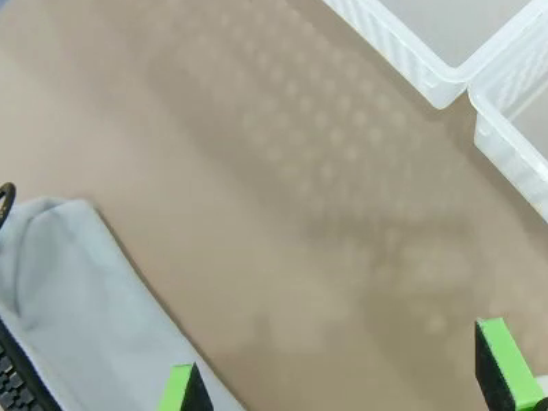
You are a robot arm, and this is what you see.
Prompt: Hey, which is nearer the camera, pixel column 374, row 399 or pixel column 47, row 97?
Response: pixel column 374, row 399

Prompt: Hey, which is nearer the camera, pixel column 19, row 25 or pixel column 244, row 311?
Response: pixel column 244, row 311

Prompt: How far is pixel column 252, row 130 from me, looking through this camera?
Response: around 26.0 cm

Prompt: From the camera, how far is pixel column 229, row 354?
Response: around 24.3 cm

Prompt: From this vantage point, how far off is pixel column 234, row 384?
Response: around 24.1 cm

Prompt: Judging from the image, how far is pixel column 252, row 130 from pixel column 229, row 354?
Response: around 11.6 cm

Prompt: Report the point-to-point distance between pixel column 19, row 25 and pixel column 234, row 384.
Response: around 27.1 cm

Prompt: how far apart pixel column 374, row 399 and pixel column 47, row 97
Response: around 25.6 cm

